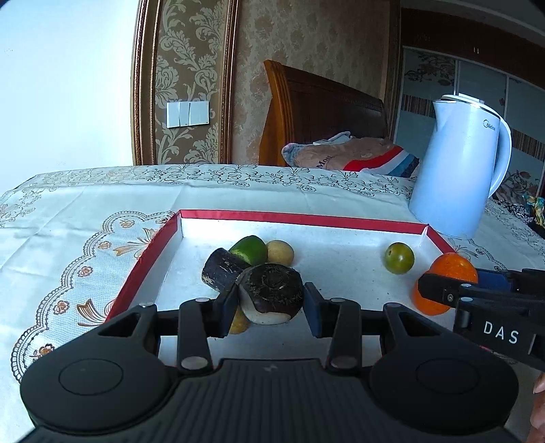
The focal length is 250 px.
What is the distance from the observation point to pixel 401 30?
2.251 metres

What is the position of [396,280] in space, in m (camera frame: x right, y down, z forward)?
(0.134, 0.056, 0.241)

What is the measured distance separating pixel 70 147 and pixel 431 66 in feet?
12.834

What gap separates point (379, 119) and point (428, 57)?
169.3 cm

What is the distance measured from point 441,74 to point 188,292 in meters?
3.878

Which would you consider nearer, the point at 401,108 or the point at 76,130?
the point at 76,130

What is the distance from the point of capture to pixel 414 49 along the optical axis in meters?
2.487

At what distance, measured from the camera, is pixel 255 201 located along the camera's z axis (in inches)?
15.39

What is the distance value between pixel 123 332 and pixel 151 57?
2.764 feet

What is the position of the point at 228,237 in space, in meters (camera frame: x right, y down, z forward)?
(-0.045, 0.012, 0.280)

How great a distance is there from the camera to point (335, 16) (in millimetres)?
1268

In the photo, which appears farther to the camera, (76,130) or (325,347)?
(76,130)

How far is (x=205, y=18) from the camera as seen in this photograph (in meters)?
0.673

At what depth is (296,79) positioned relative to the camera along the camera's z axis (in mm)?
1139

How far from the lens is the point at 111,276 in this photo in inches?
8.37

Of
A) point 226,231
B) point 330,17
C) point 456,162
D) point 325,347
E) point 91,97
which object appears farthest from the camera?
point 330,17

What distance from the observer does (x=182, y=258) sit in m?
0.248
